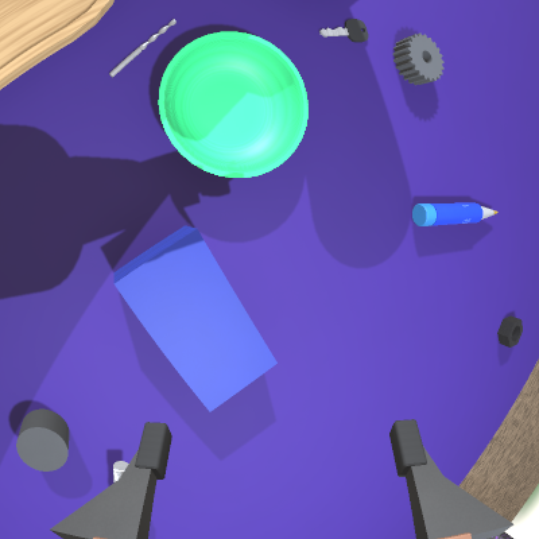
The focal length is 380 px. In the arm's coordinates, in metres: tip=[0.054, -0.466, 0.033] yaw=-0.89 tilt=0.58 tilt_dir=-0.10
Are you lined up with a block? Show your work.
Block: pixel (194, 317)
Going straight down, the gripper lands at: (201, 332)
Error right in the image ~ -0.003 m
Error up in the image ~ 0.009 m
Image right, in the arm's axes = (cos(yaw), sin(yaw)) = (cos(-0.89), sin(-0.89)) = (0.629, -0.777)
Image up, in the arm's axes = (-sin(yaw), cos(yaw)) = (0.777, 0.629)
Move = error right * image right + error up * image up = -0.003 * (0.629, -0.777) + 0.009 * (0.777, 0.629) = (0.005, 0.008) m
Goal = tip + move = (0.054, -0.466) + (0.005, 0.008) = (0.059, -0.458) m
Distance to move = sqrt(0.005**2 + 0.008**2) = 0.009 m
Lined up (within 0.02 m)? 0.009 < 0.02, so yes
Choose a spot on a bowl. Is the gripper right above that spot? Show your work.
Bowl: pixel (233, 104)
Going straight down, the gripper lands at: (201, 332)
Error right in the image ~ 0.032 m
Error up in the image ~ 0.132 m
Image right, in the arm's axes = (cos(yaw), sin(yaw)) = (cos(-0.89), sin(-0.89)) = (0.629, -0.777)
Image up, in the arm's axes = (-sin(yaw), cos(yaw)) = (0.777, 0.629)
Move = error right * image right + error up * image up = 0.032 * (0.629, -0.777) + 0.132 * (0.777, 0.629) = (0.123, 0.058) m
Goal = tip + move = (0.054, -0.466) + (0.123, 0.058) = (0.177, -0.408) m
Distance to move = sqrt(0.123**2 + 0.058**2) = 0.136 m
Lined up (within 0.02 m)? 0.136 >= 0.02, so no
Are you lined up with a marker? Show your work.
Marker: pixel (449, 213)
Going straight down, the gripper lands at: (201, 332)
Error right in the image ~ 0.212 m
Error up in the image ~ 0.064 m
Image right, in the arm's axes = (cos(yaw), sin(yaw)) = (cos(-0.89), sin(-0.89)) = (0.629, -0.777)
Image up, in the arm's axes = (-sin(yaw), cos(yaw)) = (0.777, 0.629)
Move = error right * image right + error up * image up = 0.212 * (0.629, -0.777) + 0.064 * (0.777, 0.629) = (0.183, -0.124) m
Goal = tip + move = (0.054, -0.466) + (0.183, -0.124) = (0.237, -0.590) m
Distance to move = sqrt(0.183**2 + (-0.124)**2) = 0.221 m
Lined up (within 0.02 m)? 0.221 >= 0.02, so no
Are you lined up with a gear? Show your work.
Gear: pixel (414, 61)
Going straight down, the gripper lands at: (201, 332)
Error right in the image ~ 0.172 m
Error up in the image ~ 0.186 m
Image right, in the arm's axes = (cos(yaw), sin(yaw)) = (cos(-0.89), sin(-0.89)) = (0.629, -0.777)
Image up, in the arm's axes = (-sin(yaw), cos(yaw)) = (0.777, 0.629)
Move = error right * image right + error up * image up = 0.172 * (0.629, -0.777) + 0.186 * (0.777, 0.629) = (0.253, -0.017) m
Goal = tip + move = (0.054, -0.466) + (0.253, -0.017) = (0.307, -0.483) m
Distance to move = sqrt(0.253**2 + (-0.017)**2) = 0.254 m
Lined up (within 0.02 m)? 0.254 >= 0.02, so no
